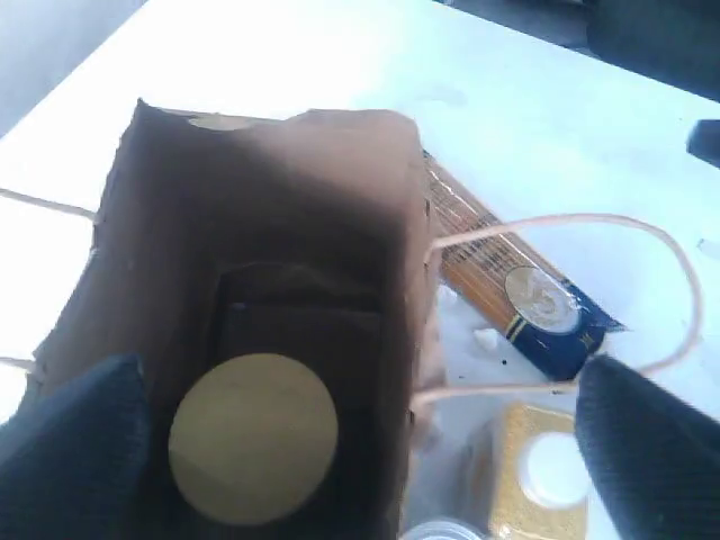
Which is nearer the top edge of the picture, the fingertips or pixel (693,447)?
The fingertips are closer to the top edge than pixel (693,447).
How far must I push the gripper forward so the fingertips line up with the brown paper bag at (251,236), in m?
The brown paper bag: 0.279 m.
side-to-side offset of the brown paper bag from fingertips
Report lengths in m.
I'd say 0.080 m to the left.
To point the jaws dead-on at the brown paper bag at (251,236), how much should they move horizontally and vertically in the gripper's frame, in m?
Shift 0.080 m to the left and 0.065 m down.
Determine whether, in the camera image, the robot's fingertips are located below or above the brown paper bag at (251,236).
In the camera image, the robot's fingertips are below the brown paper bag at (251,236).
